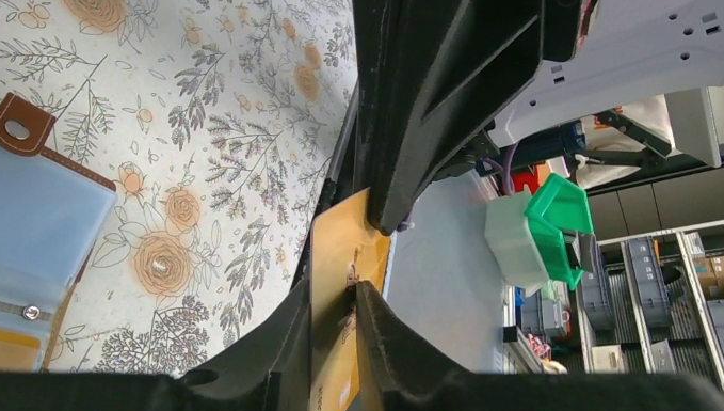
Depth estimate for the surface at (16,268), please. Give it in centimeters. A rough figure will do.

20 centimeters.

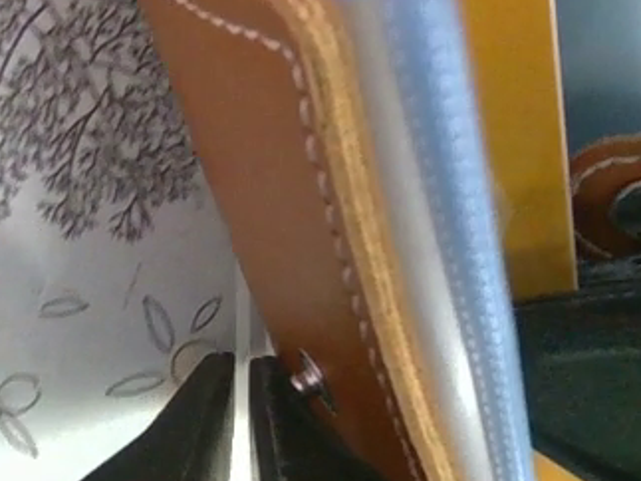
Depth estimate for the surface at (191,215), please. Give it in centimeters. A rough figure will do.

14 centimeters.

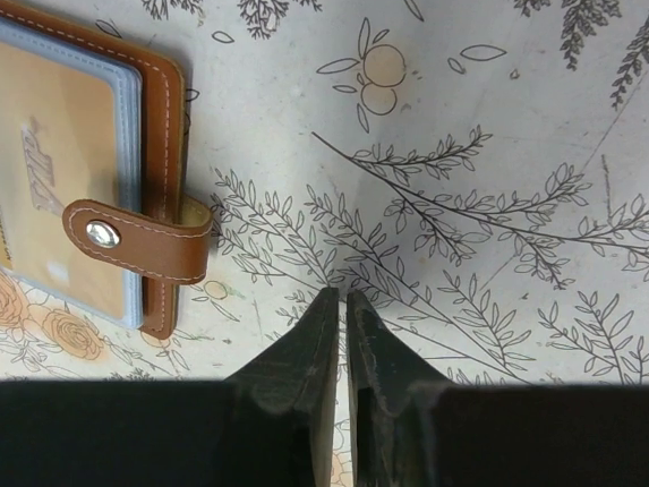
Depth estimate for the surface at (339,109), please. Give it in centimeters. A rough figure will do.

12 centimeters.

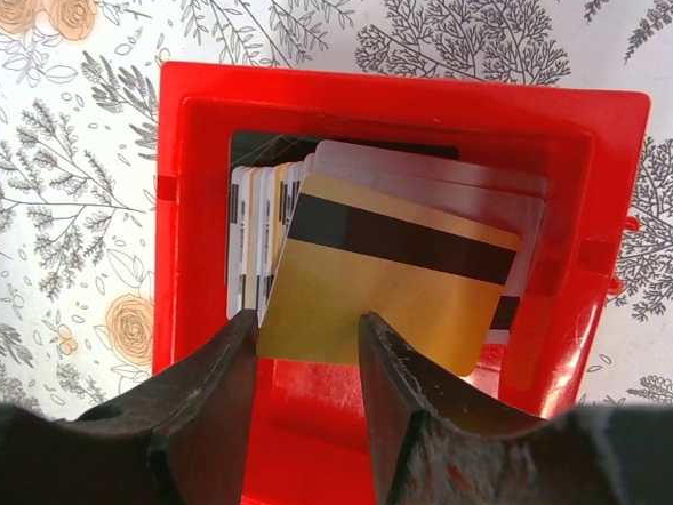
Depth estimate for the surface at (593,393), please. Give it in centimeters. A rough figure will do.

19 centimeters.

